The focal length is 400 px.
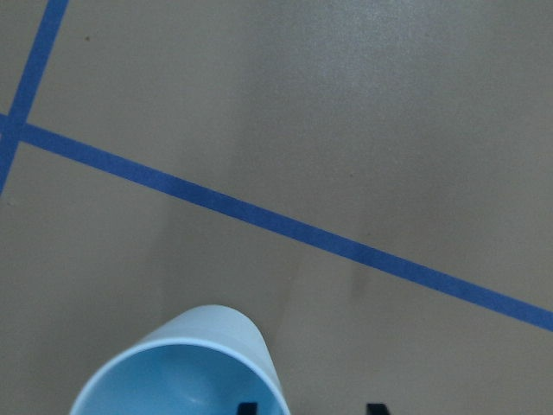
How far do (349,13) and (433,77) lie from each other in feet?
0.181

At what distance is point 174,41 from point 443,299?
0.199 metres

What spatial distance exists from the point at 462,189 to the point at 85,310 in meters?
0.213

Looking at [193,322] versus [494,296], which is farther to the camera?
[494,296]

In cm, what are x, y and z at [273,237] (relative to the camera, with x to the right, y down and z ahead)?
(-0.2, 1.7, 21.3)

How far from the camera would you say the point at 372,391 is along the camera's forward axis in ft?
0.718

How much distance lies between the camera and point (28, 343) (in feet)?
0.703

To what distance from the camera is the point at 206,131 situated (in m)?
0.210

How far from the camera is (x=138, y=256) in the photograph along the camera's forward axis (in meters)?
0.213

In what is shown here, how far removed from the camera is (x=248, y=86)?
0.209 meters

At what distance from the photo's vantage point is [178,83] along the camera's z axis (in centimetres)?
20.8

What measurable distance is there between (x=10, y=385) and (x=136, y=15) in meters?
0.209

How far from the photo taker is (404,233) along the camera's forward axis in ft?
0.704

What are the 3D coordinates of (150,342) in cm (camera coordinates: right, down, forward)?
(-4.5, 4.9, 14.4)

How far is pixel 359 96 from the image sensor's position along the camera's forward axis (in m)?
0.210

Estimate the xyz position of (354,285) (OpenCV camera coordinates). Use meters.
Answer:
(0.042, 0.043, 0.215)

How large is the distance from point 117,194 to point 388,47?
0.533 feet

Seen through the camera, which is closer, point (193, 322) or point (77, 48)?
point (193, 322)

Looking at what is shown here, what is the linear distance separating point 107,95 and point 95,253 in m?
0.084

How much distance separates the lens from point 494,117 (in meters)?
0.212

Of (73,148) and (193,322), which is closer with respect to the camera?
(193,322)
